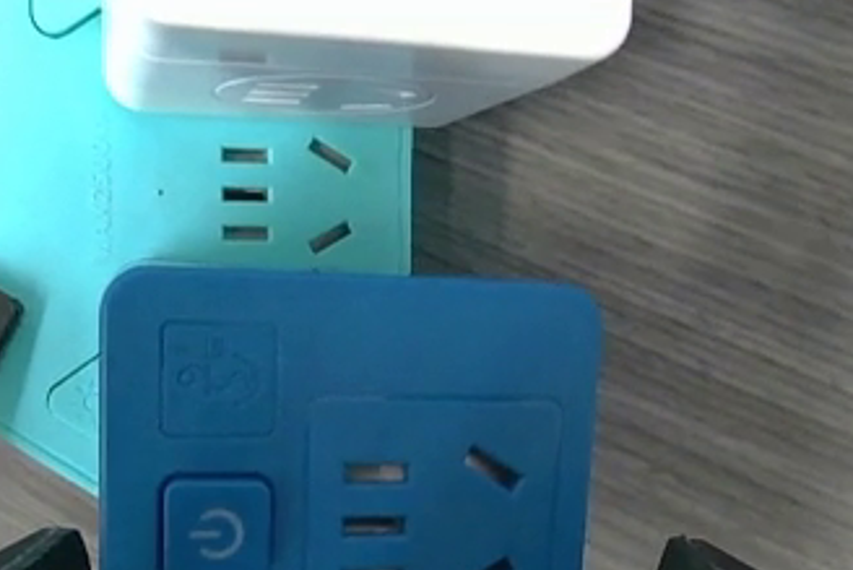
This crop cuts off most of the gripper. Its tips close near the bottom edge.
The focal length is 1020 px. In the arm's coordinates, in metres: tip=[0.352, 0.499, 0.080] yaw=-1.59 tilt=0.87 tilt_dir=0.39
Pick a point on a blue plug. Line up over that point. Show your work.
Blue plug: pixel (344, 519)
Spot straight below the gripper: (367, 561)
Offset right in the image ≈ 0.005 m (measured in the arm's xy plane; from this camera angle, the point appears left of the landing spot)
Offset up in the image ≈ 0.009 m
Image right, in the arm's axes = (cos(yaw), sin(yaw)) = (cos(-1.59), sin(-1.59)) = (-0.019, -1.000)
Image up, in the arm's axes = (-sin(yaw), cos(yaw)) = (1.000, -0.019)
Move = offset right · image right + offset up · image up = 0.005 · (-0.019, -1.000) + 0.009 · (1.000, -0.019) = (0.009, -0.005) m
Target = tip + move = (0.352, 0.499) + (0.009, -0.005) = (0.361, 0.494) m
Distance to move = √(0.009² + (-0.005)²) = 0.010 m
Lined up before the move (within 0.02 m)? 0.010 < 0.02, so yes
